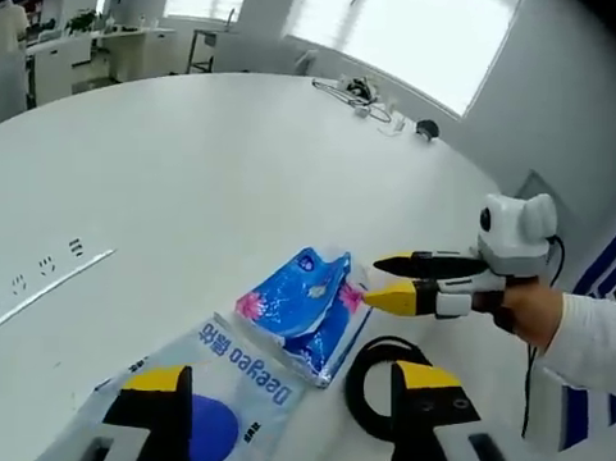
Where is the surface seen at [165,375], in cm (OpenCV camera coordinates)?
(-5.6, 5.7, 8.5)

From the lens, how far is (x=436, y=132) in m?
1.193

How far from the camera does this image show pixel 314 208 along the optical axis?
0.400 metres

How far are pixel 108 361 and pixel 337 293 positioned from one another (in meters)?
0.236

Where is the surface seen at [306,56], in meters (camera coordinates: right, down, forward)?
(0.007, -0.969, 1.282)

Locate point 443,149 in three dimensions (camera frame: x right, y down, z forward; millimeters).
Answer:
(683, -415, 1194)

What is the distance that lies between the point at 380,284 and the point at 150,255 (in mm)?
273

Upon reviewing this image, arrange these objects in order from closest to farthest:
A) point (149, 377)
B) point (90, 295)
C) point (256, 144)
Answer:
1. point (149, 377)
2. point (90, 295)
3. point (256, 144)

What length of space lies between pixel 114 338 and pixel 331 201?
1.159ft

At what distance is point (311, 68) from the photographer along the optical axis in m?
2.061

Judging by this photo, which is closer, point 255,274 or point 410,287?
point 410,287

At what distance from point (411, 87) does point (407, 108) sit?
0.172 meters

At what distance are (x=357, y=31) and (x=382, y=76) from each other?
0.462 m

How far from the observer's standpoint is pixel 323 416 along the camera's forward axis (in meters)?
0.190

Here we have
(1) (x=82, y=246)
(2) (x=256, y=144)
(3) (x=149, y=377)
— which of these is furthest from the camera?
(2) (x=256, y=144)

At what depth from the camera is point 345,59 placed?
188.4 centimetres

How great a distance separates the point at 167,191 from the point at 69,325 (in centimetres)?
21.2

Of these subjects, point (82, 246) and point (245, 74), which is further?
point (245, 74)

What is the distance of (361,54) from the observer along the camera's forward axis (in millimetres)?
1830

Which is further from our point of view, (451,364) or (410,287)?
(451,364)

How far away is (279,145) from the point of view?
51.8 cm

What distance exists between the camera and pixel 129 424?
2.09 inches

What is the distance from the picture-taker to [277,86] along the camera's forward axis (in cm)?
90.7
